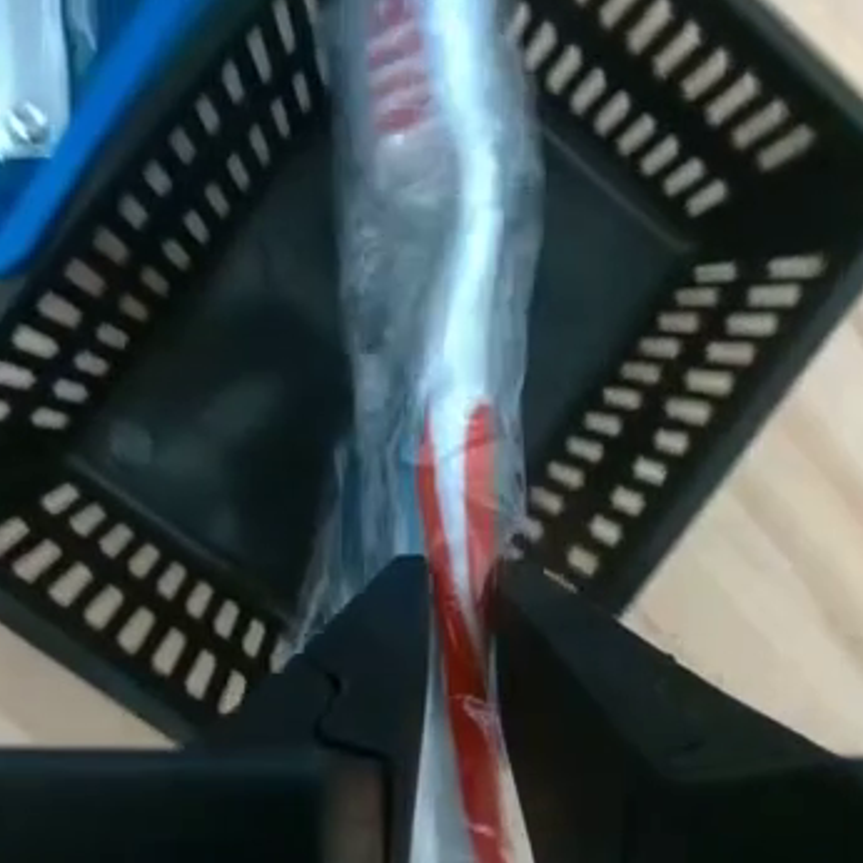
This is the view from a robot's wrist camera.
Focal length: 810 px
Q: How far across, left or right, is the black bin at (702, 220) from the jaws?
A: Best guess: 57 millimeters to the right.
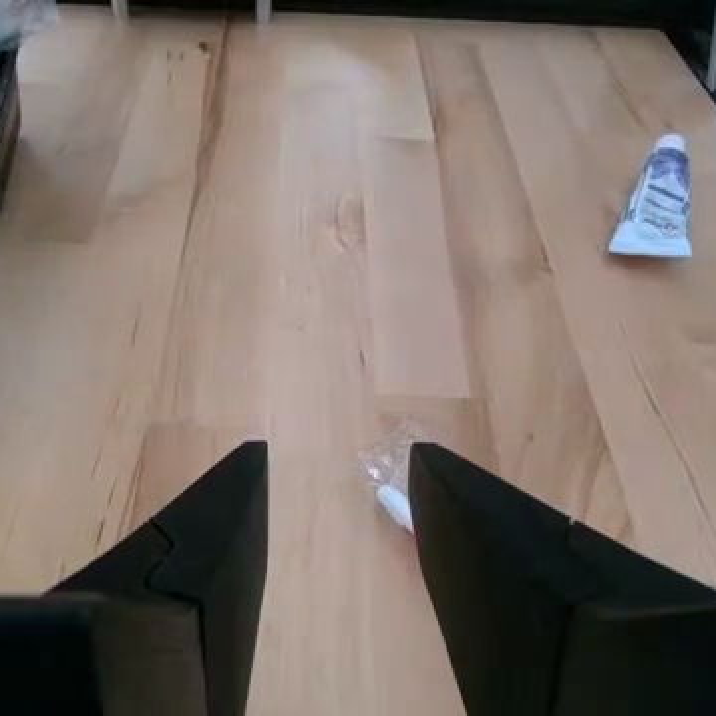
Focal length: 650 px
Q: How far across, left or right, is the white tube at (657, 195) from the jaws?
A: Best guess: 186 millimeters to the right.
